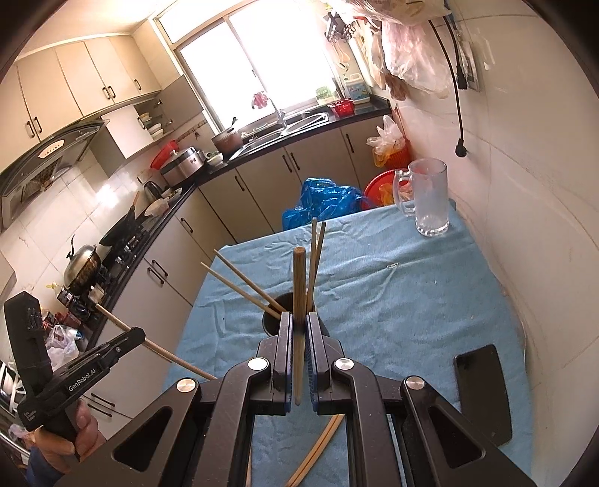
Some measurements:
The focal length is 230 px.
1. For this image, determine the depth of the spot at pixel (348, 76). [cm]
I'd estimate 122.6 cm.
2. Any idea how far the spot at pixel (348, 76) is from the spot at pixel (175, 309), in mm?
The distance is about 1913 mm.
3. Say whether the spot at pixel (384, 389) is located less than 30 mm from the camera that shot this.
no
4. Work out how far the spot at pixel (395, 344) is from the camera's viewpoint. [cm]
Roughly 31.7 cm from the viewpoint.
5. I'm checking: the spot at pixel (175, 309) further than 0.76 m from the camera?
yes
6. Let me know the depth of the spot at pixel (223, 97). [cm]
157.4 cm.
